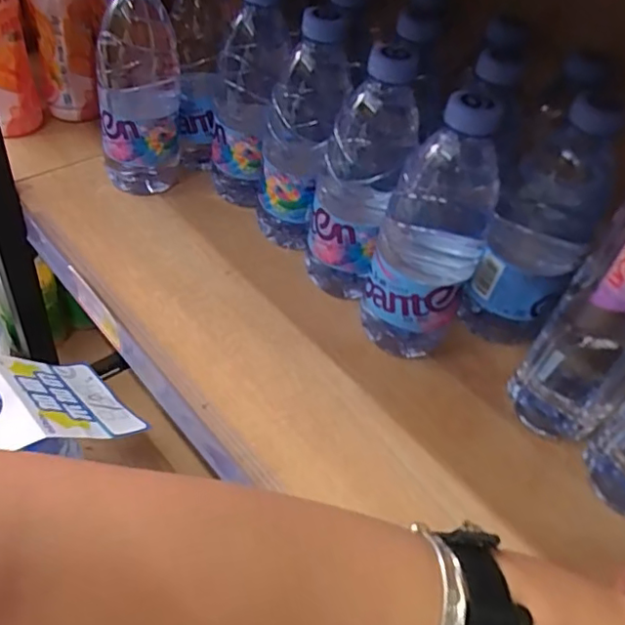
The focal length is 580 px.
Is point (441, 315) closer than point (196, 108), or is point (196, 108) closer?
point (441, 315)

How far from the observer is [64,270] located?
0.479 meters

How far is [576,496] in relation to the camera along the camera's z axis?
40.0 centimetres

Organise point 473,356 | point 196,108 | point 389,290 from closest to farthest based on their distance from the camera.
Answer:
point 389,290 < point 473,356 < point 196,108

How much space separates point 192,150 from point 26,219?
177 mm

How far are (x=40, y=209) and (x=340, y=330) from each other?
0.968 feet

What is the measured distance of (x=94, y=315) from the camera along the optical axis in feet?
1.537

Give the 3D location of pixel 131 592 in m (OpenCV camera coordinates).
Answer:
(-0.060, 0.092, 0.193)

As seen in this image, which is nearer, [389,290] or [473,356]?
[389,290]

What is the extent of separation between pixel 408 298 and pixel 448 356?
0.085m

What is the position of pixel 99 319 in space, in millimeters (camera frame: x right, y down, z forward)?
(-176, 6, 467)

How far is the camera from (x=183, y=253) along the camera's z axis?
1.645ft

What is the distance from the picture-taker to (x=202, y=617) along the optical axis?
20.1cm

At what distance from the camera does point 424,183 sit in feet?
1.220

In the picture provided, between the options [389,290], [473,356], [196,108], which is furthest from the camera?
[196,108]

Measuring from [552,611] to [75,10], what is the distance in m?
0.623

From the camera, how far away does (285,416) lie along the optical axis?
1.331 feet

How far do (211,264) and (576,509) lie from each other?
1.066ft

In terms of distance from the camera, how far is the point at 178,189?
22.09 inches

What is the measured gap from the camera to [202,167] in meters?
0.596

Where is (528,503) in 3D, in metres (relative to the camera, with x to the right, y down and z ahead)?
(0.140, 0.124, 0.396)

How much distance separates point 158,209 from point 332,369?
0.773 feet

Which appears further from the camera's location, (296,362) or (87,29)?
(87,29)
